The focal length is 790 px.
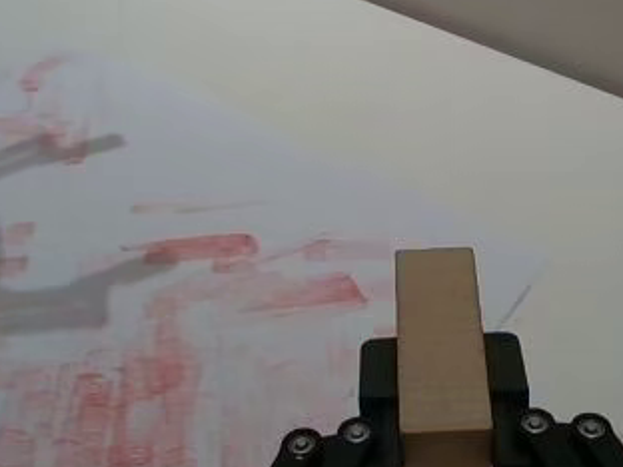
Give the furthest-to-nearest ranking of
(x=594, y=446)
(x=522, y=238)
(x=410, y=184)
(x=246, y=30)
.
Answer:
1. (x=246, y=30)
2. (x=410, y=184)
3. (x=522, y=238)
4. (x=594, y=446)

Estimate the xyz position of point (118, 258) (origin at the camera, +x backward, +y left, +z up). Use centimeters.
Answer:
(-30.5, 7.0, -0.8)

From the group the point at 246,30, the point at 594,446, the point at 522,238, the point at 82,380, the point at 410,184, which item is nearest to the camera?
the point at 594,446

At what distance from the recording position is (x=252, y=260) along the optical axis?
0.985ft

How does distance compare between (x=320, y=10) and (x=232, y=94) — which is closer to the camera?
(x=232, y=94)

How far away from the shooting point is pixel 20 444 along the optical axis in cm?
25.0

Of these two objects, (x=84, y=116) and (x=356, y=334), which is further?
(x=84, y=116)

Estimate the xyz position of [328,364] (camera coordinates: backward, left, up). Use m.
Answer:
(-0.264, -0.006, -0.042)

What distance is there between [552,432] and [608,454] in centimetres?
1.1

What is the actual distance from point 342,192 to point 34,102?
0.158 m

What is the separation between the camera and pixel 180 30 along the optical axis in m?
0.430

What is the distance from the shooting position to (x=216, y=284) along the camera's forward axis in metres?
0.293

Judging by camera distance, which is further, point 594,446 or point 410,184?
point 410,184

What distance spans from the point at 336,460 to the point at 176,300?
6.07 inches

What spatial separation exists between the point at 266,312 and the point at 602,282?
0.123m

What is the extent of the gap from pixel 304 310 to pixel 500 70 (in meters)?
0.186

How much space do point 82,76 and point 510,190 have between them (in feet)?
0.711

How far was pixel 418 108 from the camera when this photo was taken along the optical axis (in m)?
0.370

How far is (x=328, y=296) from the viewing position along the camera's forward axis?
0.286 meters

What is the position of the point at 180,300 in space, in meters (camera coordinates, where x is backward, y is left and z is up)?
(-0.288, 0.045, -0.023)

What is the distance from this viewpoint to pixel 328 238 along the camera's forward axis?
0.307 m

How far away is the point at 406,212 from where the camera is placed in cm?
31.6

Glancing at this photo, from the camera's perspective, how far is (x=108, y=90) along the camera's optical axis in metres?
0.388
